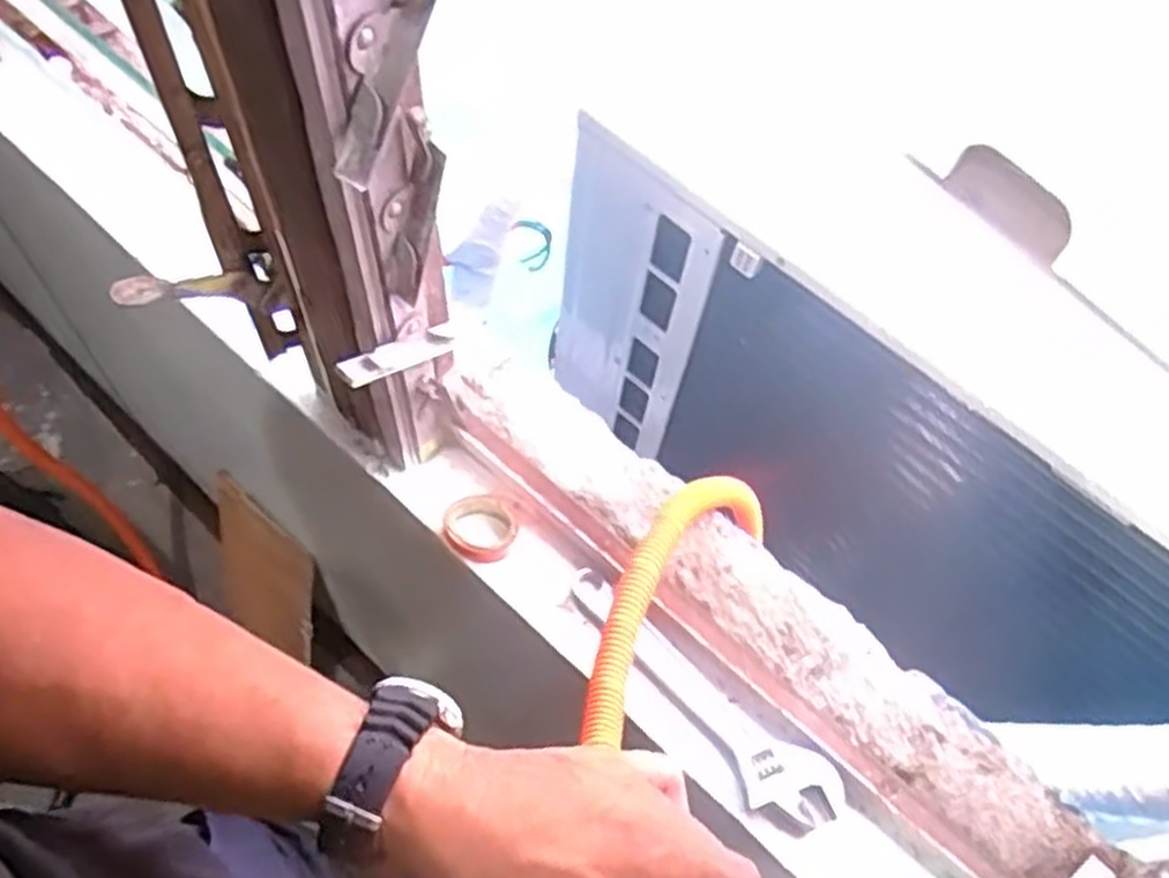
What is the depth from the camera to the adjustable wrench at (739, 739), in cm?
53.9
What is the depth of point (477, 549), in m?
0.578
